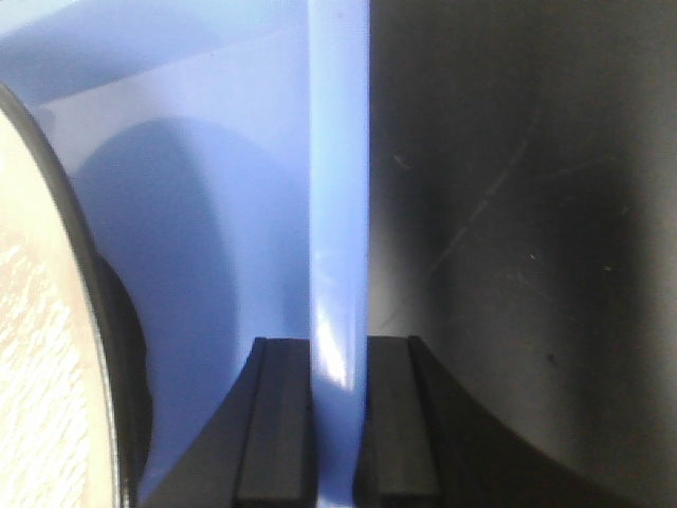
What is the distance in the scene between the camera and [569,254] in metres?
0.285

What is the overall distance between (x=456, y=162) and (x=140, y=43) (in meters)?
0.182

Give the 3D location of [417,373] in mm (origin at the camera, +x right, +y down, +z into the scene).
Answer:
(14, 24, 94)

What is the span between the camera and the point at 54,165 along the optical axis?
0.119 metres

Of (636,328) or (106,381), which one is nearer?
(106,381)

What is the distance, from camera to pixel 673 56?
278mm

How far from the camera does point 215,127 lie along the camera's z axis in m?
0.173

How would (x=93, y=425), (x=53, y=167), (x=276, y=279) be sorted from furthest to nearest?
(x=276, y=279), (x=93, y=425), (x=53, y=167)

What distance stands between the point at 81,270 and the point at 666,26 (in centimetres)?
30.7

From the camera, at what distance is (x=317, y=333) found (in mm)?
90

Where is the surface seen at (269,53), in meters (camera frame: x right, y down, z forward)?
(-0.021, -0.056, 0.161)

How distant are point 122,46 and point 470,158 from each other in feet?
0.632

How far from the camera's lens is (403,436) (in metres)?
0.079

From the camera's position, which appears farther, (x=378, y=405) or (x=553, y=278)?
(x=553, y=278)

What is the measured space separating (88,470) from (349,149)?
0.376ft

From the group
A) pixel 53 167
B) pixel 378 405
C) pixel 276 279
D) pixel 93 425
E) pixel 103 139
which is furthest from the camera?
pixel 103 139

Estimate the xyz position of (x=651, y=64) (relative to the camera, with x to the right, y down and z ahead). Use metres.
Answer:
(0.169, -0.094, 0.285)

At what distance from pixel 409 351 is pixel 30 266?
0.117 metres

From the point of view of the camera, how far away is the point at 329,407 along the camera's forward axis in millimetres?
91

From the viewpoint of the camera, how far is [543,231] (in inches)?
11.11

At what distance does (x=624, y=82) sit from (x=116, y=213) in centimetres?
27.0

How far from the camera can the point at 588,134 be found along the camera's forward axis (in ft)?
0.976

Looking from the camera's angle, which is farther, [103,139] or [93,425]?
[103,139]
